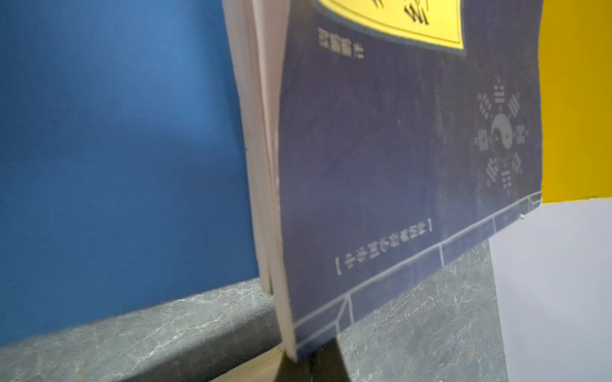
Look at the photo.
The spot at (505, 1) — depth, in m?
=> 0.130 m
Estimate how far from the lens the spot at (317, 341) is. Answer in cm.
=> 6.5 cm
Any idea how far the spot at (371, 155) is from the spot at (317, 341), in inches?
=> 2.2 in
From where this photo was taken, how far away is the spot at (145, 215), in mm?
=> 64 mm
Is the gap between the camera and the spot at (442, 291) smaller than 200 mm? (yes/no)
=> no
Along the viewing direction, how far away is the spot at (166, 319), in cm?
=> 17.9 cm
